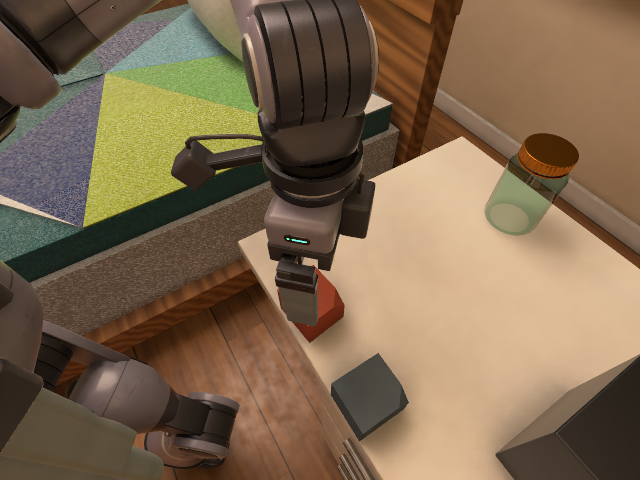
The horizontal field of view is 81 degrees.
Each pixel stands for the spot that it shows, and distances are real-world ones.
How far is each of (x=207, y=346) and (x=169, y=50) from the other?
1052 mm

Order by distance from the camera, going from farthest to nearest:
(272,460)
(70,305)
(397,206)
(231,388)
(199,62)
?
(199,62) → (231,388) → (272,460) → (70,305) → (397,206)

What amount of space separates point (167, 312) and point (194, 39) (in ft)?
3.247

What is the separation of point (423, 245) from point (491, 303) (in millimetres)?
118

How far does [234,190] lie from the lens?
1.032 meters

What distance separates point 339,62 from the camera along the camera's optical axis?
18.3 cm

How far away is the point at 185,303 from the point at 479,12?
1.711 metres

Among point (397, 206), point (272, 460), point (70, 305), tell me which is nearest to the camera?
point (397, 206)

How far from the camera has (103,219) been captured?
0.872m

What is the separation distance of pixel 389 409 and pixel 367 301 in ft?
0.486

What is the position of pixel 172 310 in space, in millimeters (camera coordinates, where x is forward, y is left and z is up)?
(1142, 449, -215)

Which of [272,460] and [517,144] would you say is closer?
[272,460]

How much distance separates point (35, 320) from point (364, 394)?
1.002 ft

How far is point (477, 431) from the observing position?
397mm

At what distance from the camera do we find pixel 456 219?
1.868 ft

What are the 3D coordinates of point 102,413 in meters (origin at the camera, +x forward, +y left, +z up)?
(0.584, 0.339, -0.270)

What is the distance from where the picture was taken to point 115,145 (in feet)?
3.373

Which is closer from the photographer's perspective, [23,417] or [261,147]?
[23,417]

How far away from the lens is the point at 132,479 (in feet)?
0.332

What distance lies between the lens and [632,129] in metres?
1.344

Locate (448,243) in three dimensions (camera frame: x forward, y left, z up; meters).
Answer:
(0.543, -0.186, -0.005)

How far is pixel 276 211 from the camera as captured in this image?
257 millimetres
